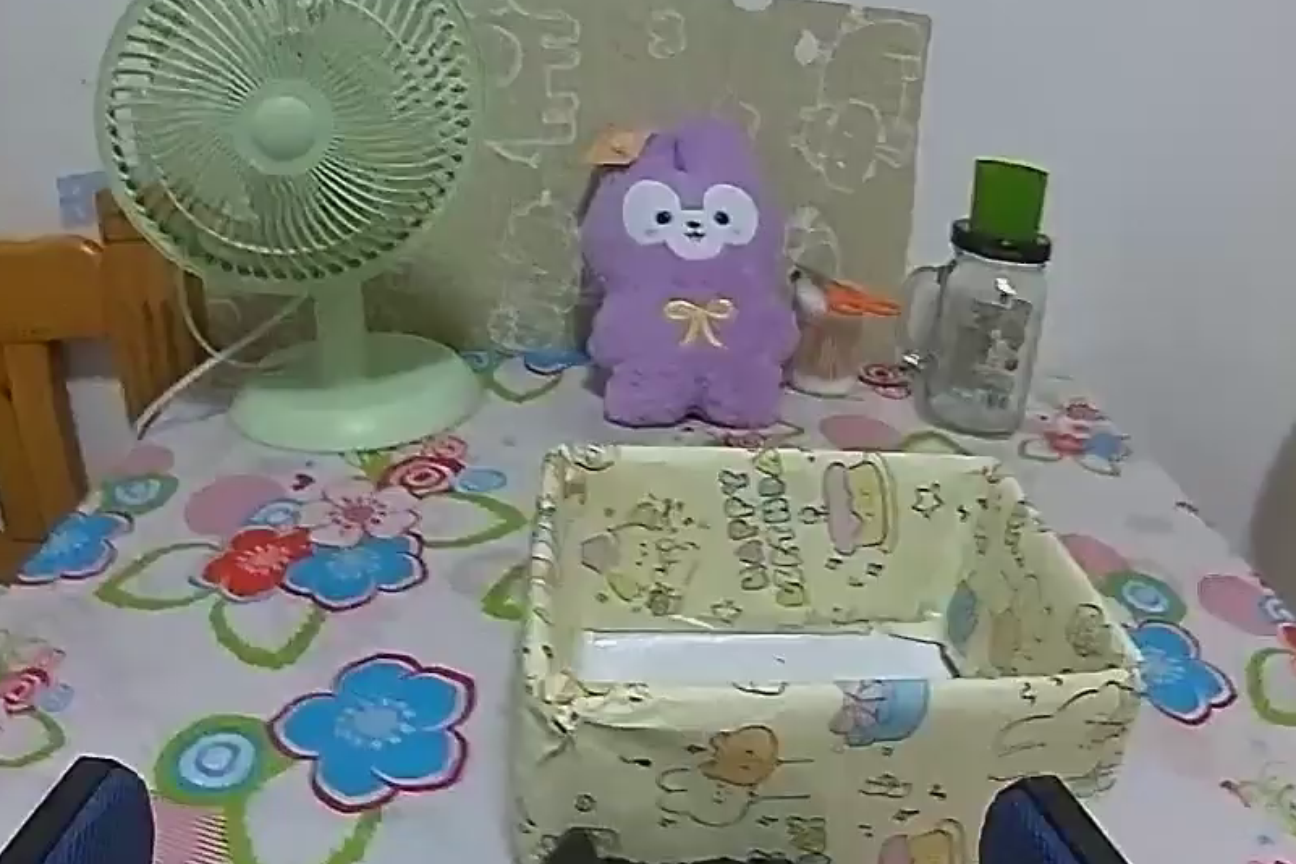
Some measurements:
(1) Is a small rightward camera yaw a good way to centre the pale yellow paper-wrapped box at pixel column 871, row 780?
(1) no
(2) yes
Solution: 2
(2) If this image were displayed normally, would the green fan show up on the right or left half?
(1) left
(2) right
Solution: 1
(3) Knock the green fan into the purple plush: which way does the purple plush go on camera, left or right?
(1) right
(2) left
Solution: 1
(4) Treating the image as a 2D array with row 0 at the bottom, is the purple plush in a lower-numbered row than the green fan?
(1) no
(2) yes
Solution: 2
(5) If the picture were flipped upside down, would the green fan be below the purple plush?
(1) yes
(2) no
Solution: 1
(6) If I add a logo on one half, which half keeps it off the part of the pale yellow paper-wrapped box at pixel column 871, row 780, right or left?
(1) left
(2) right
Solution: 1
